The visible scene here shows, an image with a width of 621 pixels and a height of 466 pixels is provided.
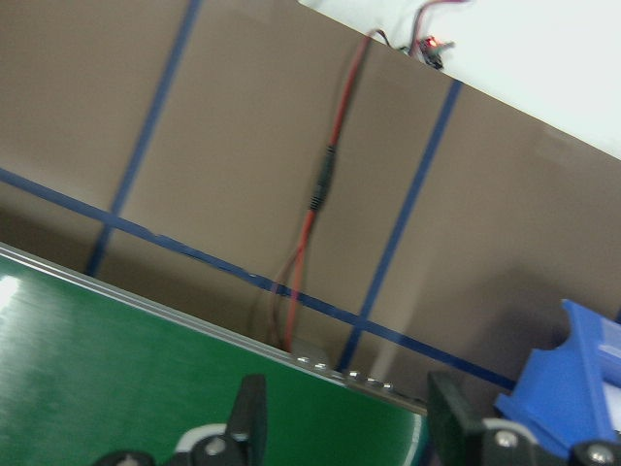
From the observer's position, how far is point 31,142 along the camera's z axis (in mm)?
387

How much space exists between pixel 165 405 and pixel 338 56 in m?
0.323

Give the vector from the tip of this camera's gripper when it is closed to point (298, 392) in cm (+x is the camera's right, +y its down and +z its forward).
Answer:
(-2.3, 6.5, 18.6)

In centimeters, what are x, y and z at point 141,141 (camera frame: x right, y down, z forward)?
(-15.0, -8.0, 39.4)

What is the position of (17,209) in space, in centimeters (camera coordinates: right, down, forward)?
(-25.5, -2.1, 38.9)

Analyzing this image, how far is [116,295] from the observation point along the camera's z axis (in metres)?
0.335

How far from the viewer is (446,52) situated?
427 millimetres

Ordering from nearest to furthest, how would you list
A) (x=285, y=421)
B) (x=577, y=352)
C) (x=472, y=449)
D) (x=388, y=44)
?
1. (x=472, y=449)
2. (x=285, y=421)
3. (x=577, y=352)
4. (x=388, y=44)

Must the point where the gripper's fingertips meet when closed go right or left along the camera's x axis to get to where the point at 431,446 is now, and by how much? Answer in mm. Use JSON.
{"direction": "right", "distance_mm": 82}

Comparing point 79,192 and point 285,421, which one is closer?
point 285,421

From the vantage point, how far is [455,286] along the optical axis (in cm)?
42.5

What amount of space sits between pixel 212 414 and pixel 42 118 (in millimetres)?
286

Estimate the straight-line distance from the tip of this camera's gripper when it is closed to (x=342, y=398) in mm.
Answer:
202

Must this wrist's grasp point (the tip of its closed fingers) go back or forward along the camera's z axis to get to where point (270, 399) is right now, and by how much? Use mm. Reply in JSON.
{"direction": "forward", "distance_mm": 185}

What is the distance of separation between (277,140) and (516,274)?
257 mm

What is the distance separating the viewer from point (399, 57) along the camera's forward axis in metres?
0.409

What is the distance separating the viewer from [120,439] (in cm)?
33.7

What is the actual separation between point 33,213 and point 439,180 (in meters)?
0.361

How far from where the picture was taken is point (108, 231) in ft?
1.299

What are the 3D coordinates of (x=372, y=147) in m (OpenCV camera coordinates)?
(0.054, -0.078, 0.411)

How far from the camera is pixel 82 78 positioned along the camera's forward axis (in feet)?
1.271

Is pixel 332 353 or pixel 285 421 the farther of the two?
pixel 332 353

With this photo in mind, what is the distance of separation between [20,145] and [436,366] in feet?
1.383

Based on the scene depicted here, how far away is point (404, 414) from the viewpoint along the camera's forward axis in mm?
354

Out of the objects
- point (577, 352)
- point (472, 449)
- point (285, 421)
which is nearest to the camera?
point (472, 449)

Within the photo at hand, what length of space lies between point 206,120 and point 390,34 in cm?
18.9

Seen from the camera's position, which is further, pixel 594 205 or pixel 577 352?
pixel 594 205
